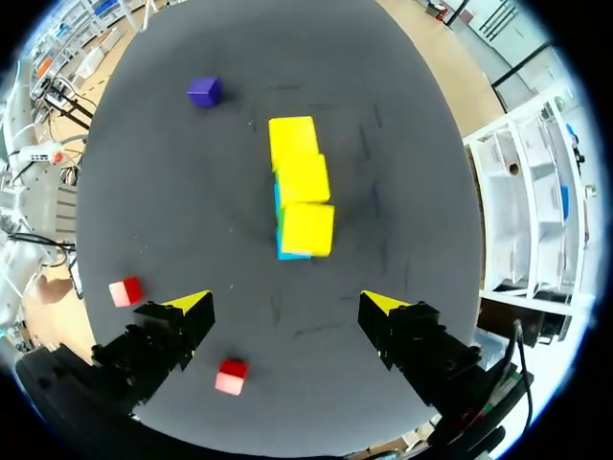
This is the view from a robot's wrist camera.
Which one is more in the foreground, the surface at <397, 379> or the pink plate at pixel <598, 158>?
no pink plate in view

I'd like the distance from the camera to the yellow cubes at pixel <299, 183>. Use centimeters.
12.6 centimeters

